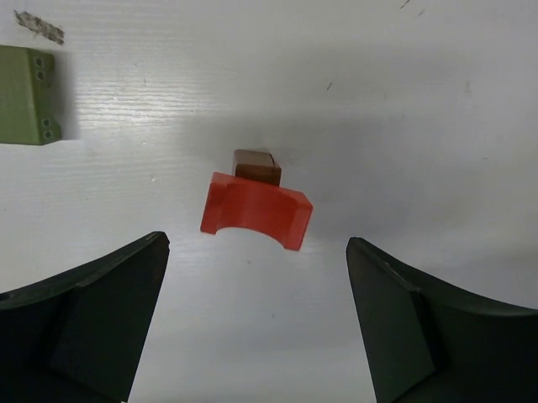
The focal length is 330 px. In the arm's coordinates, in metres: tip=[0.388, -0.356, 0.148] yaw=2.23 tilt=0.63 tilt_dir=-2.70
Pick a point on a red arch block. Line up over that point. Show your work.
Red arch block: pixel (277, 211)
Going straight down, the gripper lands at: (245, 208)
Offset right in the picture ≈ 0.019 m
Offset up in the picture ≈ -0.002 m
Picture right, in the arm's axes = (cos(yaw), sin(yaw)) = (cos(2.23), sin(2.23)) = (-0.612, 0.790)
Picture up, in the arm's axes = (-sin(yaw), cos(yaw)) = (-0.790, -0.612)
Move = offset right × picture right + offset up × picture up = 0.019 × (-0.612, 0.790) + (-0.002) × (-0.790, -0.612) = (-0.010, 0.016) m
New position = tip + move = (0.388, -0.356) + (-0.010, 0.016) = (0.378, -0.340) m
Distance to move = √((-0.010)² + 0.016²) = 0.019 m
Lined up already (within 0.02 m)? 0.019 < 0.02, so yes
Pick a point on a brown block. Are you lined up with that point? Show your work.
Brown block: pixel (255, 165)
Going straight down, the gripper lands at: (245, 208)
Offset right in the picture ≈ 0.008 m
Offset up in the picture ≈ 0.023 m
Picture right, in the arm's axes = (cos(yaw), sin(yaw)) = (cos(2.23), sin(2.23)) = (-0.612, 0.790)
Picture up, in the arm's axes = (-sin(yaw), cos(yaw)) = (-0.790, -0.612)
Move = offset right × picture right + offset up × picture up = 0.008 × (-0.612, 0.790) + 0.023 × (-0.790, -0.612) = (-0.023, -0.008) m
New position = tip + move = (0.388, -0.356) + (-0.023, -0.008) = (0.365, -0.364) m
Distance to move = √((-0.023)² + (-0.008)²) = 0.024 m
Lined up (within 0.02 m)? 0.024 ≥ 0.02, so no
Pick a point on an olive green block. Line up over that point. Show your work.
Olive green block: pixel (29, 123)
Going straight down, the gripper lands at: (245, 208)
Offset right in the picture ≈ -0.136 m
Offset up in the picture ≈ 0.048 m
Picture right, in the arm's axes = (cos(yaw), sin(yaw)) = (cos(2.23), sin(2.23)) = (-0.612, 0.790)
Picture up, in the arm's axes = (-sin(yaw), cos(yaw)) = (-0.790, -0.612)
Move = offset right × picture right + offset up × picture up = -0.136 × (-0.612, 0.790) + 0.048 × (-0.790, -0.612) = (0.045, -0.137) m
New position = tip + move = (0.388, -0.356) + (0.045, -0.137) = (0.433, -0.493) m
Distance to move = √(0.045² + (-0.137)²) = 0.144 m
Lined up already (within 0.02 m)? 0.144 ≥ 0.02, so no
